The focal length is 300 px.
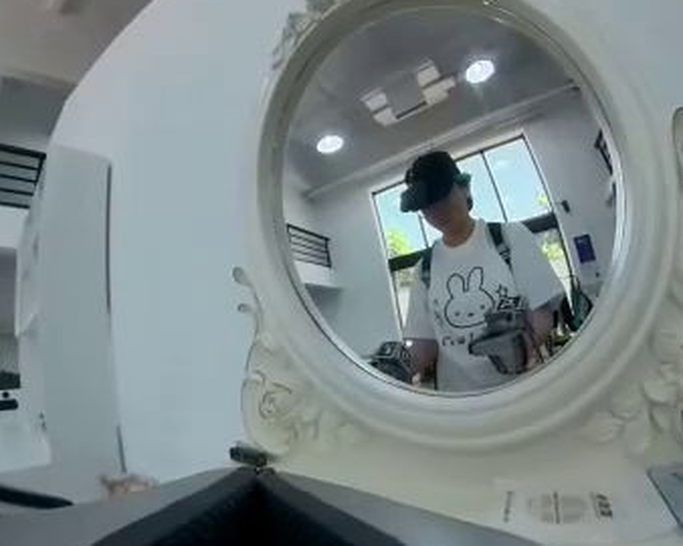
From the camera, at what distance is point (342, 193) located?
455mm

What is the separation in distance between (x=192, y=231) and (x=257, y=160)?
240 mm

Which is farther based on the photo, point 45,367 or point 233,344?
point 45,367

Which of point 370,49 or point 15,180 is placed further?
point 15,180

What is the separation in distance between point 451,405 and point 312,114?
0.464 meters

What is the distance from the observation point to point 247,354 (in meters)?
0.484

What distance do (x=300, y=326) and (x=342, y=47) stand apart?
0.455m

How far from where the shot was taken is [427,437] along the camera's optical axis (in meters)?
0.301

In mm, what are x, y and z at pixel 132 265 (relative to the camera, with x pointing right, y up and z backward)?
(-615, 36, -771)

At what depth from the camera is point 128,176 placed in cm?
85.8

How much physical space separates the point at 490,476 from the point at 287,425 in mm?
262

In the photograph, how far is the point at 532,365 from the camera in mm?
298

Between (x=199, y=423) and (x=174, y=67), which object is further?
(x=174, y=67)

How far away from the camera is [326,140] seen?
476mm

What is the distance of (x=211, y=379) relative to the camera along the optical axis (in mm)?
529

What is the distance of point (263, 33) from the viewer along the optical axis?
21.50 inches

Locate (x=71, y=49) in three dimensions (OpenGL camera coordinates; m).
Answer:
(-3.698, 3.603, -2.949)
